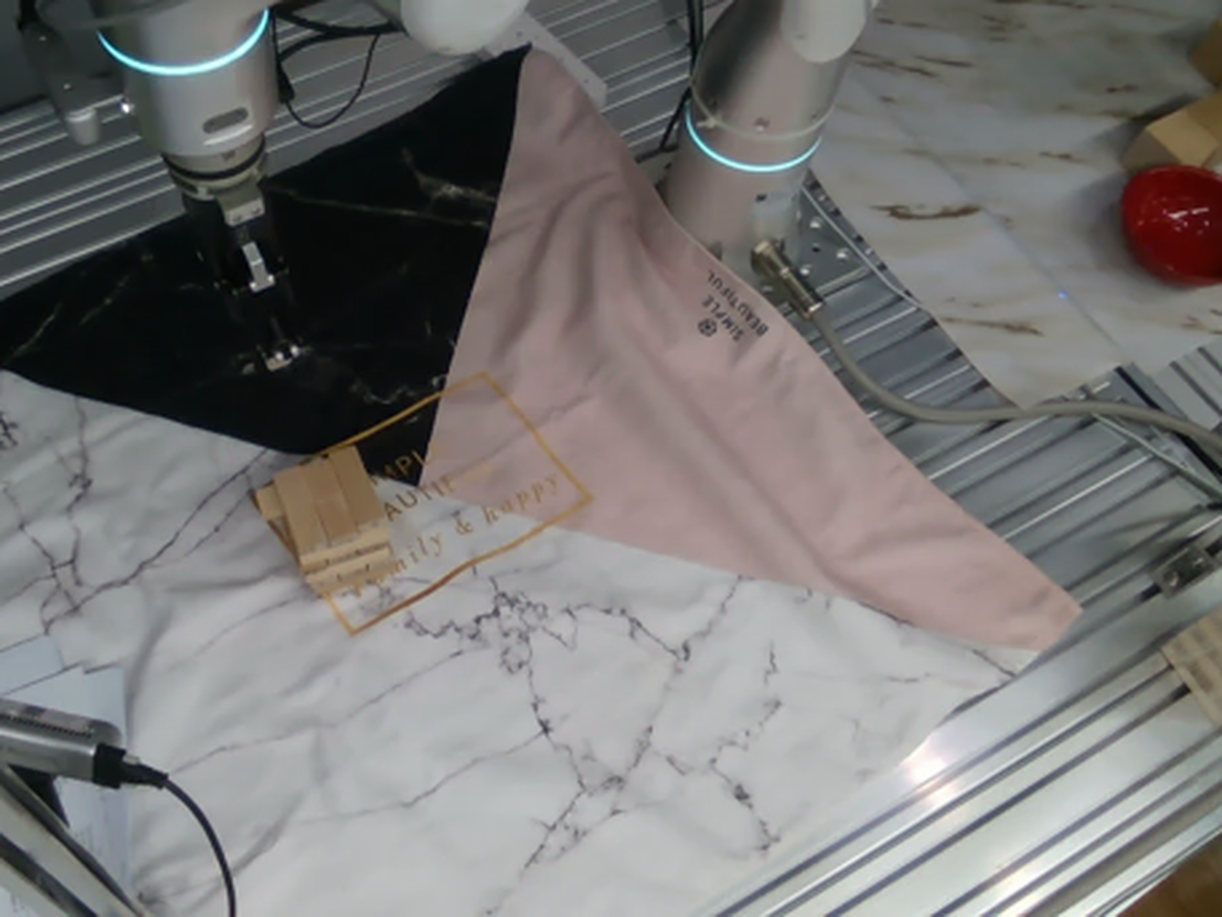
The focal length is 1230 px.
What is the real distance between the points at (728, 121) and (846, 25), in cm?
13.2
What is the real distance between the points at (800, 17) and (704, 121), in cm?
16.3
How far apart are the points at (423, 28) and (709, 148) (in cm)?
51.4
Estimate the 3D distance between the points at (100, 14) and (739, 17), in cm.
53.9
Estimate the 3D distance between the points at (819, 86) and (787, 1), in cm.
11.4
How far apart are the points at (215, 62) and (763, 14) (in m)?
0.476
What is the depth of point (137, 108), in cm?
74.7
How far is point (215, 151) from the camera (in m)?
0.769
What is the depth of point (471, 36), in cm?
67.8
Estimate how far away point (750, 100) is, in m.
1.042
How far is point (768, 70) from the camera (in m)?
1.011
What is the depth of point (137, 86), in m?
0.727
